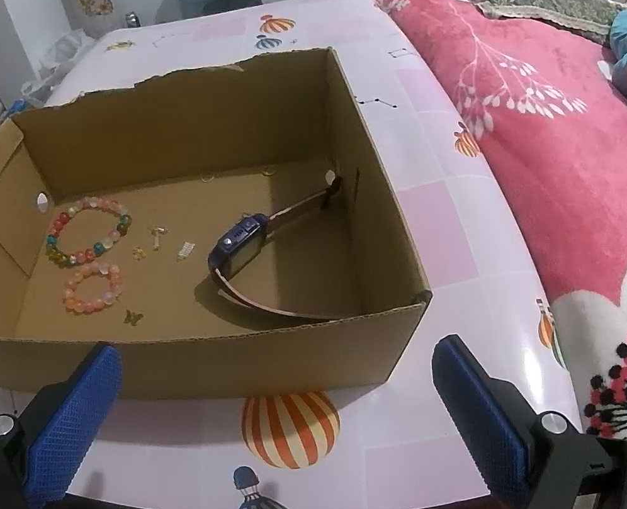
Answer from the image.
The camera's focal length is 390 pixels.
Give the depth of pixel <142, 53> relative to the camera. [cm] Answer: roughly 54.3 cm
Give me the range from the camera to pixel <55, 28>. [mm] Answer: roughly 1384 mm
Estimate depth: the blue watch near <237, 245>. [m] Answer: roughly 0.251 m
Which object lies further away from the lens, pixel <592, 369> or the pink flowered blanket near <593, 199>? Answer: the pink flowered blanket near <593, 199>
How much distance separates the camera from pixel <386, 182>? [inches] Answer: roughly 6.9 in
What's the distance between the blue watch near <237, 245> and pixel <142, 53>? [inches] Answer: roughly 19.7 in
